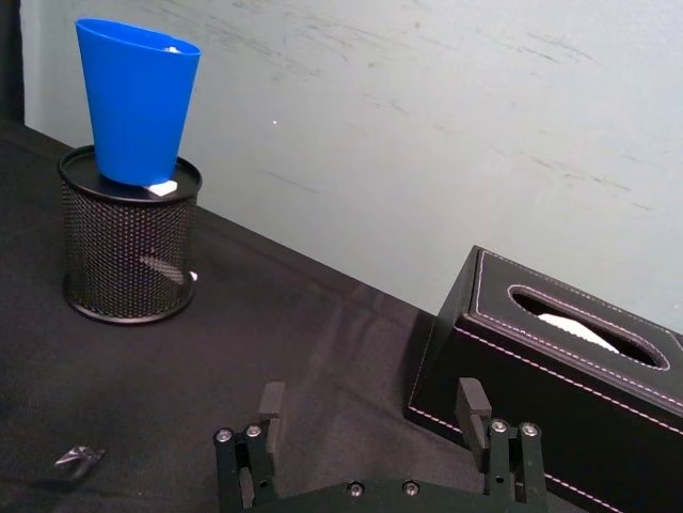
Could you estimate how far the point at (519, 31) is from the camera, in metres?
0.56 m
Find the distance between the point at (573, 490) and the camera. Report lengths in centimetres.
28 cm
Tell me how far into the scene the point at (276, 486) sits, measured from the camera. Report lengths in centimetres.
22 cm
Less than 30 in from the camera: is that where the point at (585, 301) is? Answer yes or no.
Yes
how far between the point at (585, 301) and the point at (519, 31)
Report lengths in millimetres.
419 mm
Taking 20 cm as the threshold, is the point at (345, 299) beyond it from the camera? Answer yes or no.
Yes
